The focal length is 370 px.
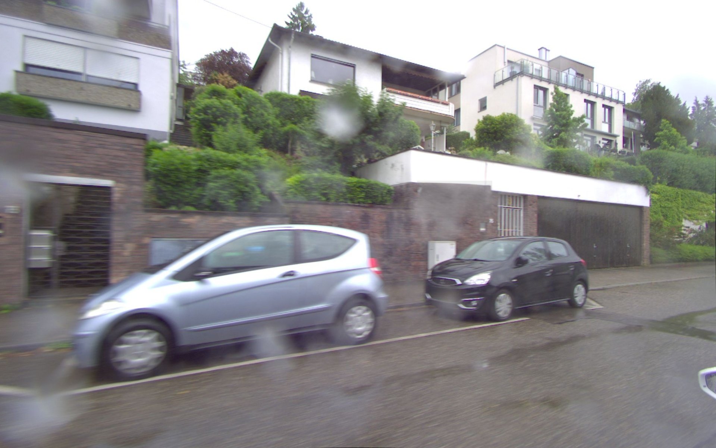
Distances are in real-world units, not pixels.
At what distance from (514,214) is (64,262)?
531 inches

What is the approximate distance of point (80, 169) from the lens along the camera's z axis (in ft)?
22.7

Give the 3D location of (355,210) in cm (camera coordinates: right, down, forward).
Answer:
(-15, -44, 991)

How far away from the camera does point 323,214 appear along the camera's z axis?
31.1 feet

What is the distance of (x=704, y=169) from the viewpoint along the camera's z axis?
24201 millimetres

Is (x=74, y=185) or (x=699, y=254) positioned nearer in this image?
(x=74, y=185)

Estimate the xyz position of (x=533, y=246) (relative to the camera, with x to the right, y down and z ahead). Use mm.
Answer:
(3549, 402, 7561)

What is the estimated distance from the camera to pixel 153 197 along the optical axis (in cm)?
999

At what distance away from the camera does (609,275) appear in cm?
1327

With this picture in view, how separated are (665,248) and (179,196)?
21845 mm

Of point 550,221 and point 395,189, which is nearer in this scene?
point 395,189

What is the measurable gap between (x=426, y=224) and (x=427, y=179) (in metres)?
1.29

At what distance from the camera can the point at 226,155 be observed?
30.4 feet

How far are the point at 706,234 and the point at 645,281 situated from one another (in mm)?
14094

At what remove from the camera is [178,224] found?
7.73 meters

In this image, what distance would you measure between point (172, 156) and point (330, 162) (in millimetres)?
5097

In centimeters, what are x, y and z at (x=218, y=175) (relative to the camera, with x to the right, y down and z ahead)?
(-332, -115, 857)

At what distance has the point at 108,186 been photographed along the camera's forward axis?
7.20 m

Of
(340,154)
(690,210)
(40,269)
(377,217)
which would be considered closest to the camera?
(40,269)

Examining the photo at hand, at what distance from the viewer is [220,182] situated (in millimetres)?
8546

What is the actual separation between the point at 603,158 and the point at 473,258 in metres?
14.7

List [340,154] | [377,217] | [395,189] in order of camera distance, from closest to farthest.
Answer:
1. [377,217]
2. [395,189]
3. [340,154]

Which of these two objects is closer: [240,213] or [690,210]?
[240,213]
